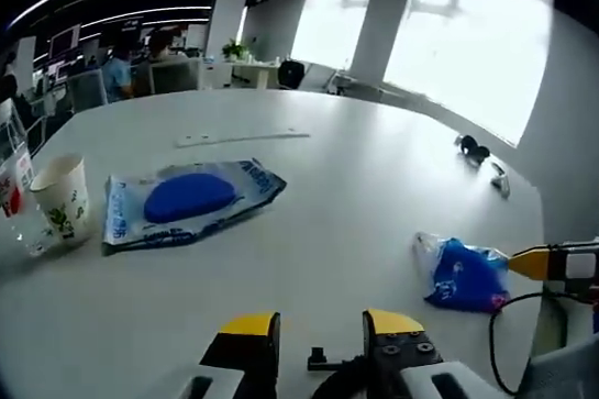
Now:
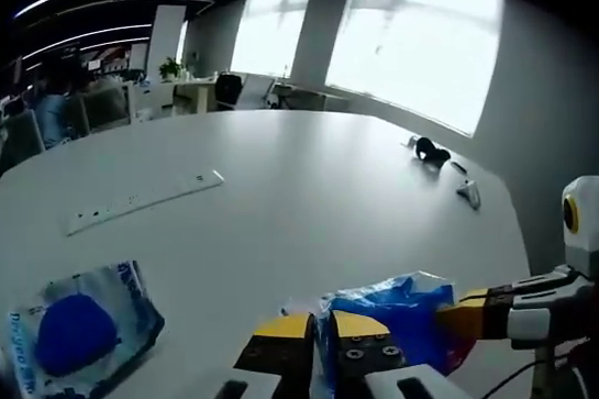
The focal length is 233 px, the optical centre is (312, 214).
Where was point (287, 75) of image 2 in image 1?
[347, 68]
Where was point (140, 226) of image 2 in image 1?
[247, 149]
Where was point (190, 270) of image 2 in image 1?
[293, 175]
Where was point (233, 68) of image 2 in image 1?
[293, 56]
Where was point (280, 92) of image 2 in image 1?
[339, 84]
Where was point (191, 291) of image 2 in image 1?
[295, 185]
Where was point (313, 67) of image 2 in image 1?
[372, 63]
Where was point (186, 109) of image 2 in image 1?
[244, 90]
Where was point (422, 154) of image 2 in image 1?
[465, 149]
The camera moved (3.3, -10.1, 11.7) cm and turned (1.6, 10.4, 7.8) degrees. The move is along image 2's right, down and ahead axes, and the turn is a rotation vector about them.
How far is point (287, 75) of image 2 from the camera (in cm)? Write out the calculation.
Match in image 1: (347, 68)
Lens distortion: too large to triangulate
Estimated depth ≈ 280.1 cm
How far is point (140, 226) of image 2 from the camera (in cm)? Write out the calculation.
Match in image 1: (247, 149)
Lens distortion: too large to triangulate
Estimated depth ≈ 24.8 cm
